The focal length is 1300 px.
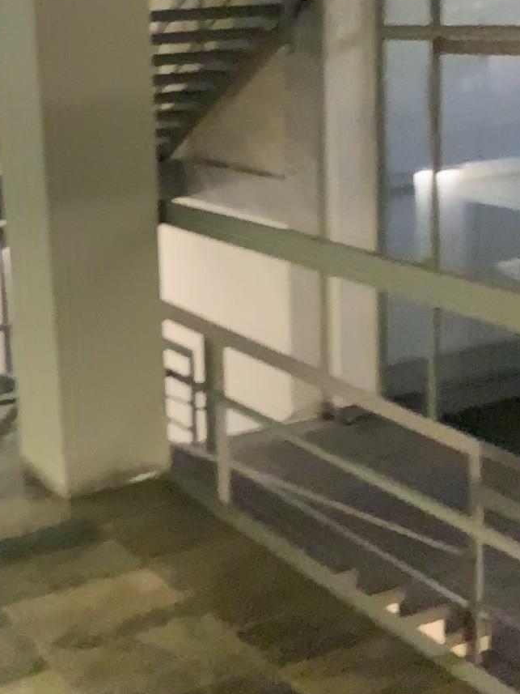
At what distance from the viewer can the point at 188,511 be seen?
12.8 feet

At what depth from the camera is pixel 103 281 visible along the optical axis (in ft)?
12.8

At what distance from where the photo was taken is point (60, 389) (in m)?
3.97

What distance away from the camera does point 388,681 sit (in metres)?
2.95

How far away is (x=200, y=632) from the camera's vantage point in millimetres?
3183

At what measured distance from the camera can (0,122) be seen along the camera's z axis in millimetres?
3962

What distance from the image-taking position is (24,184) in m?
3.93

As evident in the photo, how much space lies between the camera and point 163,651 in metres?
3.10
